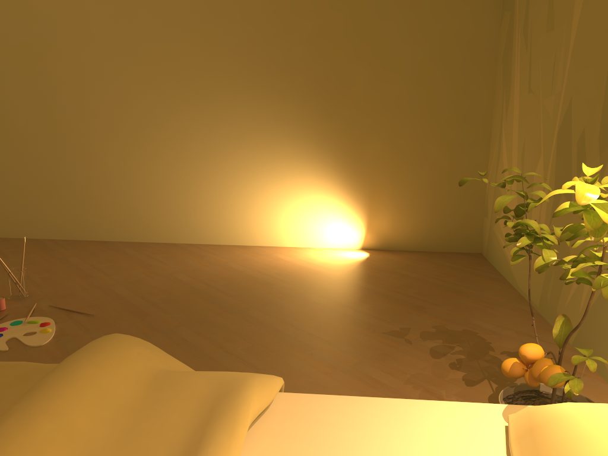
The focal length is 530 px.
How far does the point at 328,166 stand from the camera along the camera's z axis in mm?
3863

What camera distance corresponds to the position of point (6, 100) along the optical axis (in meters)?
3.95

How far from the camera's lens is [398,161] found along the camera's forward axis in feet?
12.5

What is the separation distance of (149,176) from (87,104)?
687 mm

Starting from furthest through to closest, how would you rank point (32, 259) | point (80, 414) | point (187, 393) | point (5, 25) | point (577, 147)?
point (5, 25) > point (32, 259) > point (577, 147) > point (187, 393) > point (80, 414)

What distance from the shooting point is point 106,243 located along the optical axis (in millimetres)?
4036

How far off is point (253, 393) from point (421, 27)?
10.6 feet

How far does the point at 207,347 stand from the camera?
7.46 ft

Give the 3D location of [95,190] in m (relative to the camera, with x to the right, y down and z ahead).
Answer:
(-1.60, -0.29, 4.04)

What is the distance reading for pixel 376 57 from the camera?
368cm

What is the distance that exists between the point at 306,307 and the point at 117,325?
932mm

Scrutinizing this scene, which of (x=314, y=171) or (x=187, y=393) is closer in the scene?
(x=187, y=393)

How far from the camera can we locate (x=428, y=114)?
3730 mm

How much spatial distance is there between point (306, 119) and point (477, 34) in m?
1.30

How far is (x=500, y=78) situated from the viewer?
353cm

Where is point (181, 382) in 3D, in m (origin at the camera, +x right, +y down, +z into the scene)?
(-0.26, 0.33, 1.12)

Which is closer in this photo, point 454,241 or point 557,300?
point 557,300

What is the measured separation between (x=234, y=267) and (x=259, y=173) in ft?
2.68

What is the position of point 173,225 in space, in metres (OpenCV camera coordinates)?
(-1.01, -0.02, 4.05)

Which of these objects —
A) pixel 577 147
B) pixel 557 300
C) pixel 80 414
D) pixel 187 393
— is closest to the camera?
pixel 80 414

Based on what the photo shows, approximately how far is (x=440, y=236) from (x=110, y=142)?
2572mm

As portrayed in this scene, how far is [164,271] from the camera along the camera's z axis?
3346 millimetres

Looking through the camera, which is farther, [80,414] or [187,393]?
[187,393]
